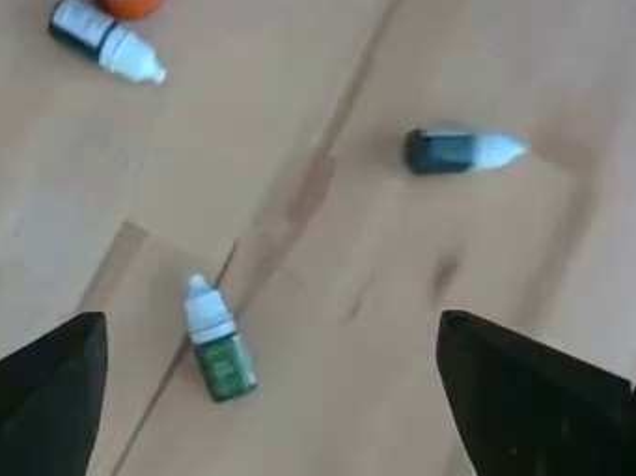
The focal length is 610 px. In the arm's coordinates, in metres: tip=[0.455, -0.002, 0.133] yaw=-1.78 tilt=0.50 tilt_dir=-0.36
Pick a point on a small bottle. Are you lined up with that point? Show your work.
Small bottle: pixel (222, 355)
Going straight down, the gripper lands at: (232, 335)
Error right in the image ≈ -0.004 m
Error up in the image ≈ -0.007 m
Image right, in the arm's axes = (cos(yaw), sin(yaw)) = (cos(-1.78), sin(-1.78)) = (-0.208, -0.978)
Image up, in the arm's axes = (-sin(yaw), cos(yaw)) = (0.978, -0.208)
Move = error right × image right + error up × image up = -0.004 × (-0.208, -0.978) + (-0.007) × (0.978, -0.208) = (-0.006, 0.005) m
New position = tip + move = (0.455, -0.002) + (-0.006, 0.005) = (0.449, 0.003) m
Distance to move = √((-0.006)² + 0.005²) = 0.008 m
Lined up (within 0.02 m)? 0.008 < 0.02, so yes
